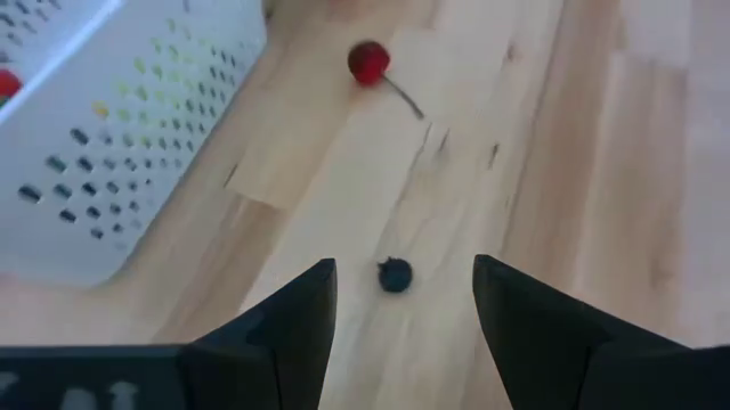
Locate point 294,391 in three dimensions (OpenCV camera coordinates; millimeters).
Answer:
(-14, 34, 67)

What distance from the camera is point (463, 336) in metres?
0.15

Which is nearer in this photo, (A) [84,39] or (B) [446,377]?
(A) [84,39]

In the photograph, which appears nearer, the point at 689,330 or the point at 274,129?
the point at 689,330

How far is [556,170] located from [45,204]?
8.35 inches

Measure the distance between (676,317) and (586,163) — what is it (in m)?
0.08

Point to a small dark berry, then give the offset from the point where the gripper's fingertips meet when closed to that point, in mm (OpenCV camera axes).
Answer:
[395, 275], offset (1, 9, 45)

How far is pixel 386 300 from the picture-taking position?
0.530 ft

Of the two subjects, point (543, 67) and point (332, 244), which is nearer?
point (332, 244)

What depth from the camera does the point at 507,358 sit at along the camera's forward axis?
85mm

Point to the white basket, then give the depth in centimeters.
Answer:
(108, 125), 12.6 centimeters

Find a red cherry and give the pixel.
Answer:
[367,63]

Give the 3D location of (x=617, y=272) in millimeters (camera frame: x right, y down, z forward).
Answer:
(113, 29, 167)

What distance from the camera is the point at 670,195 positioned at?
0.602 feet

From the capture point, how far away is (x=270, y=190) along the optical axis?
18.5cm

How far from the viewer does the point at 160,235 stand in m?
0.17

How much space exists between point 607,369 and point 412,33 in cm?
22.5

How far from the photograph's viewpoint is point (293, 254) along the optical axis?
0.17 metres

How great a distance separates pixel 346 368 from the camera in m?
0.15

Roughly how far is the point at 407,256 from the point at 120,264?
0.12 metres
